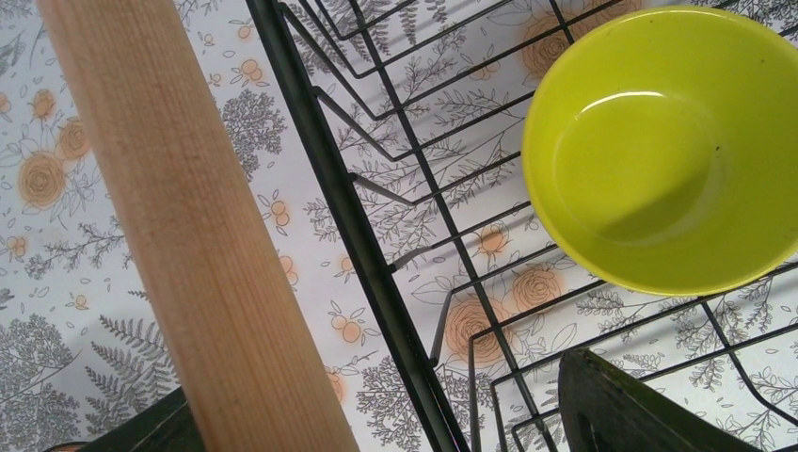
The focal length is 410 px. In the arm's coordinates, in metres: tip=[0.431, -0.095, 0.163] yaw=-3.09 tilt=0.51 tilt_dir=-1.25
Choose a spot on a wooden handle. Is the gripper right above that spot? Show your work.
Wooden handle: pixel (264, 405)
Where the gripper would land: (446, 294)
Error right in the image ≈ -0.016 m
Error up in the image ≈ 0.007 m, after correcting for the viewing angle (in raw pixels, the point is below the landing spot)
Image right, in the arm's axes = (cos(yaw), sin(yaw)) = (cos(-3.09), sin(-3.09)) = (-0.999, -0.052)
Image up, in the arm's axes = (-sin(yaw), cos(yaw)) = (0.052, -0.999)
Move = error right · image right + error up · image up = -0.016 · (-0.999, -0.052) + 0.007 · (0.052, -0.999) = (0.016, -0.006) m
Target = tip + move = (0.431, -0.095) + (0.016, -0.006) = (0.447, -0.101) m
Length of the move = √(0.016² + (-0.006)²) = 0.017 m
Lined up (within 0.02 m)? 0.017 < 0.02, so yes
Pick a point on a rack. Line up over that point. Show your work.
Rack: pixel (317, 41)
Where the gripper would land: (446, 294)
Error right in the image ≈ -0.081 m
Error up in the image ≈ 0.161 m
Image right, in the arm's axes = (cos(yaw), sin(yaw)) = (cos(-3.09), sin(-3.09)) = (-0.999, -0.052)
Image up, in the arm's axes = (-sin(yaw), cos(yaw)) = (0.052, -0.999)
Move = error right · image right + error up · image up = -0.081 · (-0.999, -0.052) + 0.161 · (0.052, -0.999) = (0.089, -0.157) m
Target = tip + move = (0.431, -0.095) + (0.089, -0.157) = (0.520, -0.252) m
Length of the move = √(0.089² + (-0.157)²) = 0.180 m
Lined up before moving (within 0.02 m)? 0.180 ≥ 0.02, so no
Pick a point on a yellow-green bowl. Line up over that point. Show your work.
Yellow-green bowl: pixel (661, 153)
Where the gripper would land: (446, 294)
Error right in the image ≈ 0.106 m
Error up in the image ≈ 0.074 m
Image right, in the arm's axes = (cos(yaw), sin(yaw)) = (cos(-3.09), sin(-3.09)) = (-0.999, -0.052)
Image up, in the arm's axes = (-sin(yaw), cos(yaw)) = (0.052, -0.999)
Move = error right · image right + error up · image up = 0.106 · (-0.999, -0.052) + 0.074 · (0.052, -0.999) = (-0.102, -0.079) m
Target = tip + move = (0.431, -0.095) + (-0.102, -0.079) = (0.329, -0.174) m
Length of the move = √((-0.102)² + (-0.079)²) = 0.129 m
Lined up before moving (within 0.02 m)? 0.129 ≥ 0.02, so no
